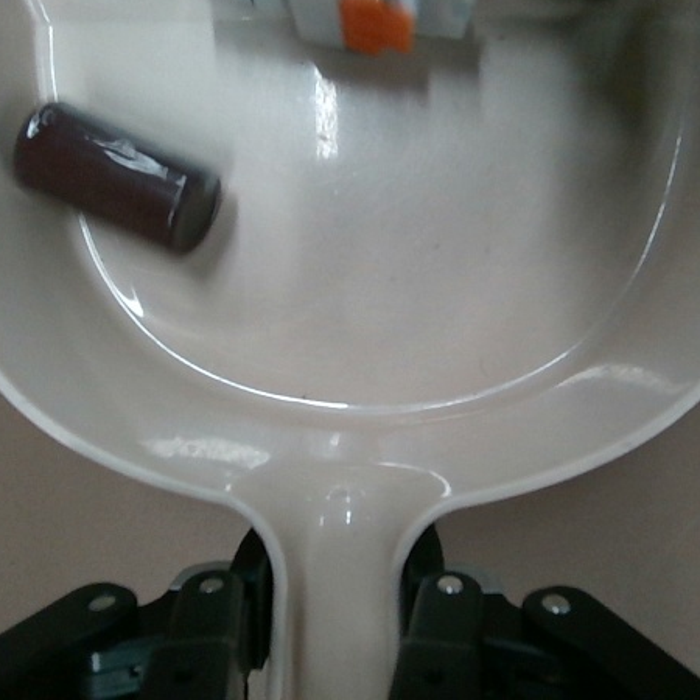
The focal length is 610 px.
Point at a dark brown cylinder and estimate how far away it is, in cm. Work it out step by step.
Pixel: (115, 176)
Endpoints: (97, 218), (134, 136)
Size in pixels = √((134 − 97)² + (218 − 136)²) = 90 px
True size ≈ 2.9 cm
Depth = focal length × true size / size in pixels = 610 × 2.9 / 90 = 19.7 cm
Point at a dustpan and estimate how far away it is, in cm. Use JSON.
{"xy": [394, 311], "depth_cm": 20.0}
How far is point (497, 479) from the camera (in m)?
0.145
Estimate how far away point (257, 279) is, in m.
0.200
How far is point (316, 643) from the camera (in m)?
0.130
